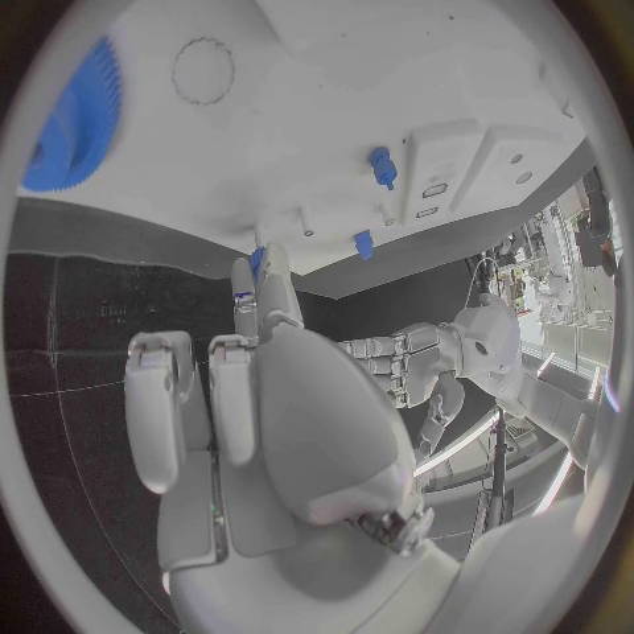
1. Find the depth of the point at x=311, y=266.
Approx. 29.1 cm.
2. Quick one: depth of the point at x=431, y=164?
Approx. 10.0 cm.
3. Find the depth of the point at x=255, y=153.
Approx. 8.1 cm.
